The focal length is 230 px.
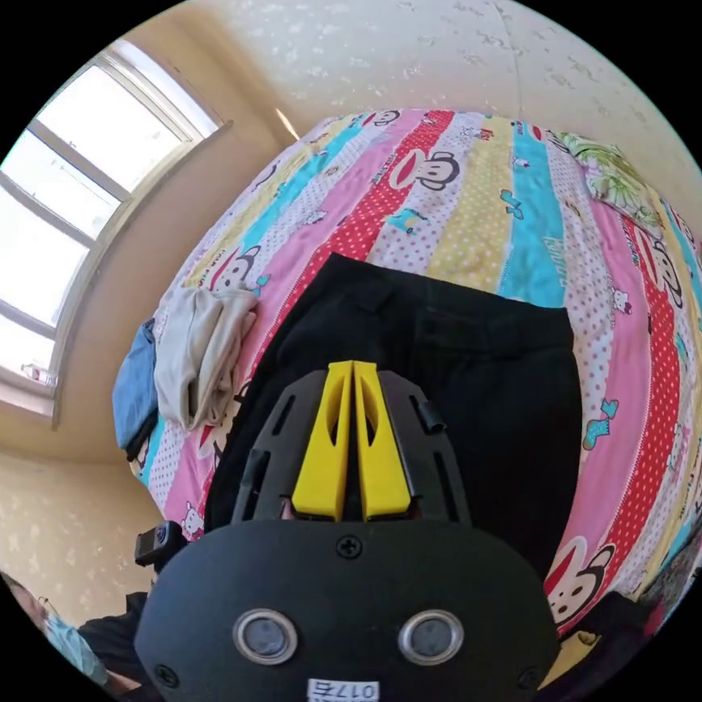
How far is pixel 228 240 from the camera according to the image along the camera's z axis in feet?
2.131

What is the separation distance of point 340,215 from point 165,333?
536 millimetres

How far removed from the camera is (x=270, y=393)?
35.9cm

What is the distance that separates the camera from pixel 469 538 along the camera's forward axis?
0.040 metres

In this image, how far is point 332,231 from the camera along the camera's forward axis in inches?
19.01

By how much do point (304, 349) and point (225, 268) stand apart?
0.447 meters

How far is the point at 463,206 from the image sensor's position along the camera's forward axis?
0.389m

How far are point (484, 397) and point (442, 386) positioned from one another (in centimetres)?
5.5

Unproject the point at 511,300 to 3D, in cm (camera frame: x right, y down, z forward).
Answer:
(23.7, -8.0, 28.6)

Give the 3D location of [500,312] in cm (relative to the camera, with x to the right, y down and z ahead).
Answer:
(21.2, -5.9, 28.1)

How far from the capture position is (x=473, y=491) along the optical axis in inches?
8.26

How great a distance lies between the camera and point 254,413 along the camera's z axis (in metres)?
0.359

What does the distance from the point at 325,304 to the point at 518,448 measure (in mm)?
349

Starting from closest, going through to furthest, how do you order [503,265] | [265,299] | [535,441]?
[535,441] < [503,265] < [265,299]

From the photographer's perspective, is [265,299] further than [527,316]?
Yes

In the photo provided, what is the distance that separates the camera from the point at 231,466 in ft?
1.101

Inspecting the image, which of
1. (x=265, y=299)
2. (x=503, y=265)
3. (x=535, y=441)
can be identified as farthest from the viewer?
(x=265, y=299)

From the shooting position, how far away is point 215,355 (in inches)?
15.84

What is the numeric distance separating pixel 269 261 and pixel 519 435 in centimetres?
59.4

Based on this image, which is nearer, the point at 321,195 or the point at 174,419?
the point at 174,419

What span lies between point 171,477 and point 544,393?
0.768m

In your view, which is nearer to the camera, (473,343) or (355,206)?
(473,343)

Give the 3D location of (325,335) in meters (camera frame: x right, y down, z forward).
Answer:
(-0.038, -0.024, 0.342)
